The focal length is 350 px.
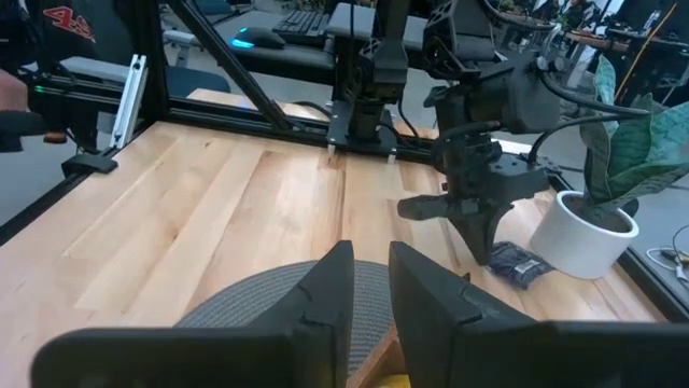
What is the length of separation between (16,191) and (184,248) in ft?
0.719

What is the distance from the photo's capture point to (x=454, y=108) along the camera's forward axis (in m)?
0.373

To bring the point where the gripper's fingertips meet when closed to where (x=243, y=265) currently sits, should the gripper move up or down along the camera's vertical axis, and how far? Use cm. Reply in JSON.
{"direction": "down", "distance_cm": 5.4}

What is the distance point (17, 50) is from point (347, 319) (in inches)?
30.75

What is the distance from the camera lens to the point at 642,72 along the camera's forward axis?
3.689 meters

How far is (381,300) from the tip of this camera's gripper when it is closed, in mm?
265

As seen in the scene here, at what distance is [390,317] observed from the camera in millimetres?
342

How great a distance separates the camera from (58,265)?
329 millimetres

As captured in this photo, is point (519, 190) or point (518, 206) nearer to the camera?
point (519, 190)

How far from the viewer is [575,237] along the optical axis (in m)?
0.421

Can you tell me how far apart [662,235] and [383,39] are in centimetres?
272.5

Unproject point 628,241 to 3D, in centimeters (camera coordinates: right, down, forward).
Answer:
(33.5, 5.3, 40.6)

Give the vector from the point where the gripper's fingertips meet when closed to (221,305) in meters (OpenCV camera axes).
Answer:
(-0.122, 0.082, 0.212)

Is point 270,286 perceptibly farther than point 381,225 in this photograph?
No

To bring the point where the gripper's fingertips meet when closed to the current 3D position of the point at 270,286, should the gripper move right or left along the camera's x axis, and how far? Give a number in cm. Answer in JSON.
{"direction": "left", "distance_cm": 8.2}

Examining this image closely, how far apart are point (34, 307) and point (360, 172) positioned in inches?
16.48

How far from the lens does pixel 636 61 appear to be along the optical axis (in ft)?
11.841

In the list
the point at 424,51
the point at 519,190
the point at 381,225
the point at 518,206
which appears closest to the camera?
the point at 519,190

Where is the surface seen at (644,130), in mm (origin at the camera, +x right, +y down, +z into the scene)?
(321, -70, 369)

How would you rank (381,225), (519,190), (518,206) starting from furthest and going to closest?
1. (518,206)
2. (381,225)
3. (519,190)

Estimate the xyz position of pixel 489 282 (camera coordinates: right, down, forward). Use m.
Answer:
(0.171, 0.101, 0.406)

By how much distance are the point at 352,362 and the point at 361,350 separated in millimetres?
14

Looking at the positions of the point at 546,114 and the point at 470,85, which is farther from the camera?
the point at 470,85

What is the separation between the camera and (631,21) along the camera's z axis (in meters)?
3.718

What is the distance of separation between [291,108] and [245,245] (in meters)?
0.424

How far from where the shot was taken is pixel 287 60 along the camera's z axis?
0.857 meters

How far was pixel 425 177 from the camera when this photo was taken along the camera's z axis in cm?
59.2
